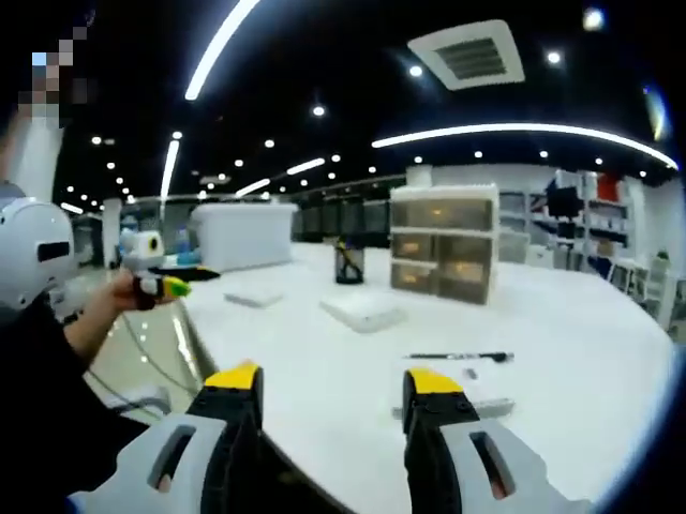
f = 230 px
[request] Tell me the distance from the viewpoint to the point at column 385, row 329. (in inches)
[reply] 13 in
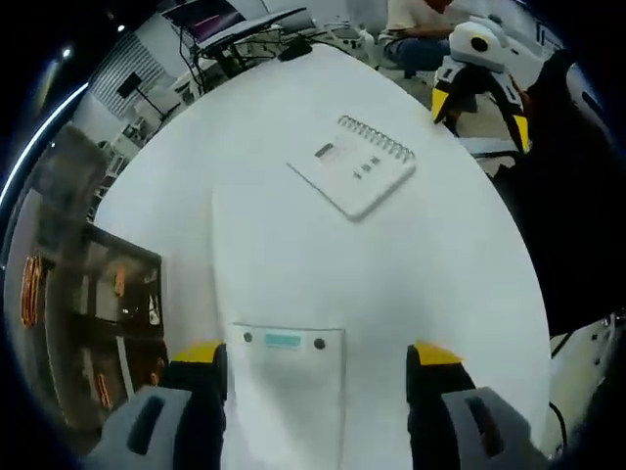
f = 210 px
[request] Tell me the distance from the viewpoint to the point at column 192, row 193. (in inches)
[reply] 10 in
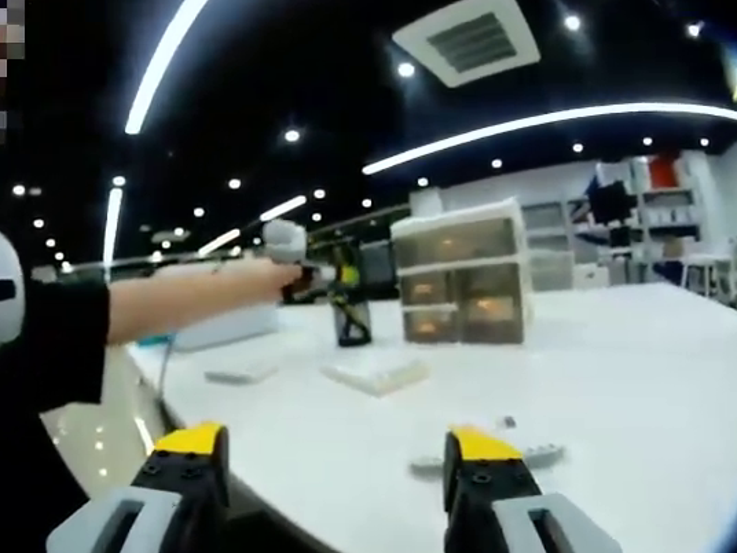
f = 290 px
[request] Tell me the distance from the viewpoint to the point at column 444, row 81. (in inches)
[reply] 82 in
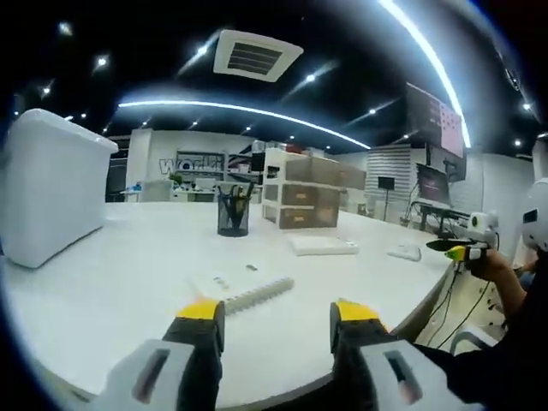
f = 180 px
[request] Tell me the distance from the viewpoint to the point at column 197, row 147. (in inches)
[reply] 186 in
